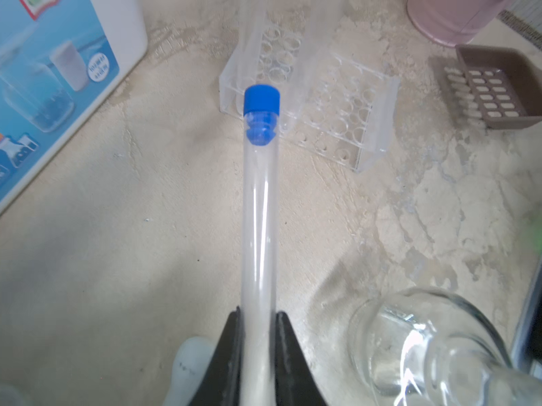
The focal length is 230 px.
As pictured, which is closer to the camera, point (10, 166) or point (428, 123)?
point (10, 166)

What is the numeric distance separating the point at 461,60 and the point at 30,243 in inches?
16.09

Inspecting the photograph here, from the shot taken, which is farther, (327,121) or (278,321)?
(327,121)

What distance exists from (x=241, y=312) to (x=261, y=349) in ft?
0.044

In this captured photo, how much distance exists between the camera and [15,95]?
0.359ft

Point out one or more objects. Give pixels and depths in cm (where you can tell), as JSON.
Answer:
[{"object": "brown slotted scoop", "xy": [504, 94], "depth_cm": 27.3}, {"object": "clear glass vessel", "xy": [433, 352]}, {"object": "clear blue-capped tube", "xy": [261, 210]}, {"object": "clear welled tray", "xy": [345, 116]}]

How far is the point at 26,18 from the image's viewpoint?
0.099 m

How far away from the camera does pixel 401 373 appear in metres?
0.120

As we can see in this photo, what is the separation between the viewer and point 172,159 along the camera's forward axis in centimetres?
17.4

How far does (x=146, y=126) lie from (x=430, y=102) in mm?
282

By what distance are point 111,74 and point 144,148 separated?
2.15 inches

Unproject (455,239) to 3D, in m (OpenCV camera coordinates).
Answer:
(0.158, 0.029, 0.205)

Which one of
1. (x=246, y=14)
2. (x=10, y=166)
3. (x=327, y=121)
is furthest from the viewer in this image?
(x=246, y=14)

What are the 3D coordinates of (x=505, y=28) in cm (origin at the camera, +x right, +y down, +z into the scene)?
(31.4, -21.9, 31.6)

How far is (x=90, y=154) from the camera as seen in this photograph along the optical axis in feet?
0.534

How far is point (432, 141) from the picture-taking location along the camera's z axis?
232 millimetres

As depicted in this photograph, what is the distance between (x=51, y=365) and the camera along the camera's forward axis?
0.417 ft

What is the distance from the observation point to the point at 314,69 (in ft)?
0.754
